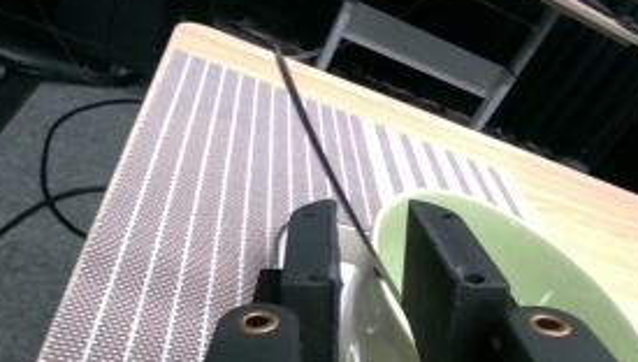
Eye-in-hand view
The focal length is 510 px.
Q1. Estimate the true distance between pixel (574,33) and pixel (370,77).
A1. 95.4 centimetres

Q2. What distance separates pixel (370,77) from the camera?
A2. 249.0 centimetres

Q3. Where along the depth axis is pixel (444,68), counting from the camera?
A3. 210.4 centimetres

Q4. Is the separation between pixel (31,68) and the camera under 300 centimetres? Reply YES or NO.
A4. YES

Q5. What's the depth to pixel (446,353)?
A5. 7.6 centimetres

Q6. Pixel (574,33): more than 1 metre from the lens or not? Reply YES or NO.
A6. YES

